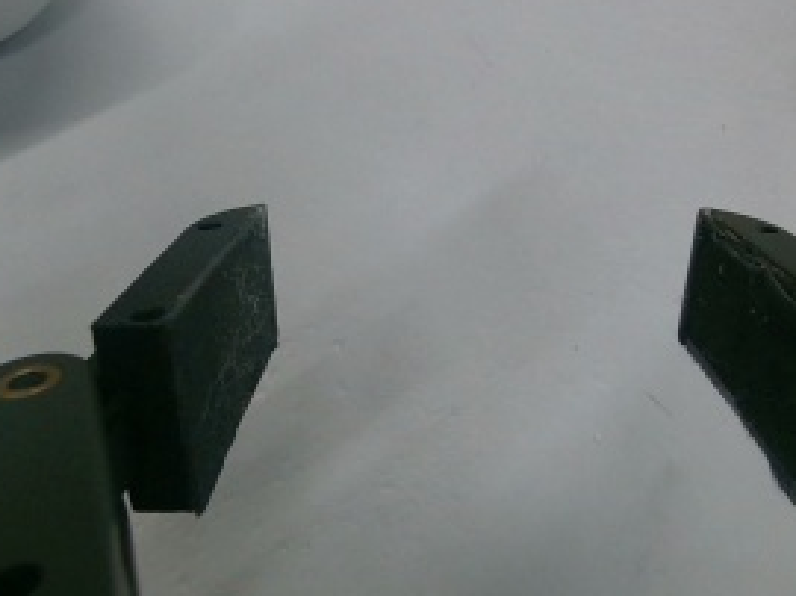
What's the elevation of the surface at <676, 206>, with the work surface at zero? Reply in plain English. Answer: The surface at <676, 206> is 0.0 cm above the work surface.
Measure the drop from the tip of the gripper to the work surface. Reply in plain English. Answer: The fingertips are 4.7 cm off the work surface.
